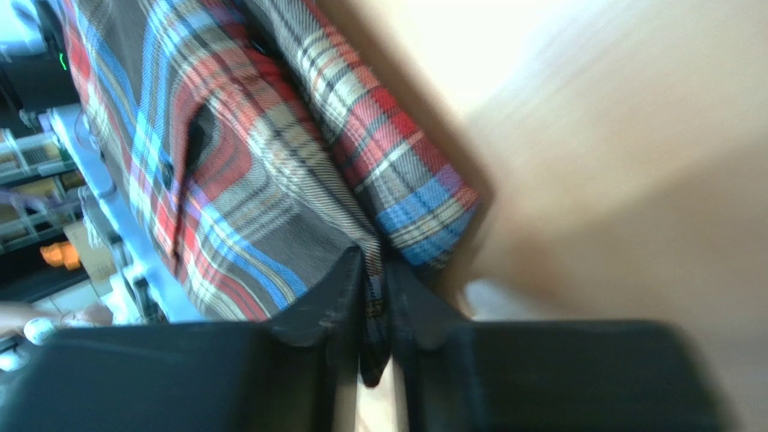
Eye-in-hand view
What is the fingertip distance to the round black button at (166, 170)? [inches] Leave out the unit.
4.6
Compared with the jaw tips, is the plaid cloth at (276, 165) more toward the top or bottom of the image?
top
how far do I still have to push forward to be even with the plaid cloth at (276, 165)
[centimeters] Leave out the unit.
1.3
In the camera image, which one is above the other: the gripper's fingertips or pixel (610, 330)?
the gripper's fingertips
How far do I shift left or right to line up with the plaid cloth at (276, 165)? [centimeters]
3.4 left
